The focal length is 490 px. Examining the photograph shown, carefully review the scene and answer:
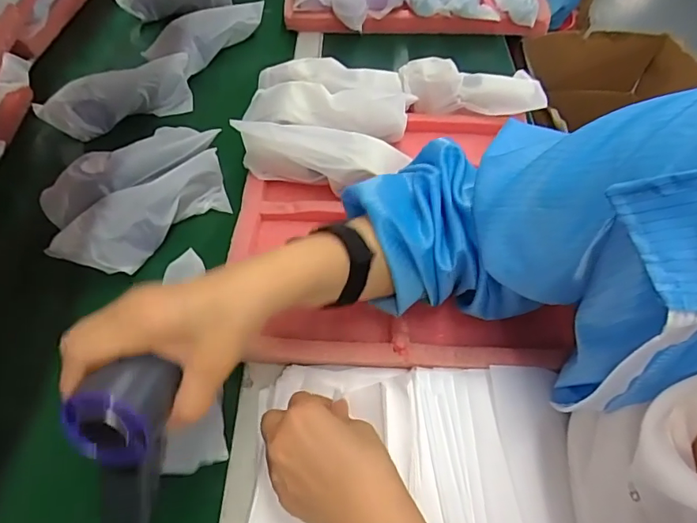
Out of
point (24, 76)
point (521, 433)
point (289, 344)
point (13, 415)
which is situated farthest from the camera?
point (24, 76)

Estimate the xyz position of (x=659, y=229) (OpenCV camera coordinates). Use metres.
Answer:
(0.151, -0.015, 0.239)

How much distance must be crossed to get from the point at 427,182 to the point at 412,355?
0.147 metres

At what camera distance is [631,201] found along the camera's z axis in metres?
0.246

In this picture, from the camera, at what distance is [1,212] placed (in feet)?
2.088

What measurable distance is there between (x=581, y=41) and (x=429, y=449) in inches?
54.73

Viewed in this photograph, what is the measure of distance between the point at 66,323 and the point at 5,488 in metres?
0.212

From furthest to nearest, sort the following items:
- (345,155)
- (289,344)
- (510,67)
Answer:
1. (510,67)
2. (345,155)
3. (289,344)

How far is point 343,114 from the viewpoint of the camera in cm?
55.6

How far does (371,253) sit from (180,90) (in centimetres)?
47.3

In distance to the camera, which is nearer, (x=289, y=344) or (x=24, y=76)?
(x=289, y=344)

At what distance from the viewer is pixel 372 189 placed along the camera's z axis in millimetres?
418

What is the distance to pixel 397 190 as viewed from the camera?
1.404 feet

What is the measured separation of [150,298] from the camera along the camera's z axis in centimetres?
29.7

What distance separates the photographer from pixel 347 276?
36.4cm

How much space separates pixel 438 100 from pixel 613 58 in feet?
3.588

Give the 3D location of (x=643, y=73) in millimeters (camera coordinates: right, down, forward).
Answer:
(845, -537, 1412)

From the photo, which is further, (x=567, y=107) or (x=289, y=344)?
(x=567, y=107)

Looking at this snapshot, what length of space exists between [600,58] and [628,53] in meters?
0.080

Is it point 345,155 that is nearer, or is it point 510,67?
point 345,155

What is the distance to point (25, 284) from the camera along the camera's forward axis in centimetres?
66.0

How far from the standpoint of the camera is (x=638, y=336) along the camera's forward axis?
282 millimetres

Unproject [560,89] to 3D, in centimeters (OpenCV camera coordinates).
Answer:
(63.4, -51.4, 147.4)
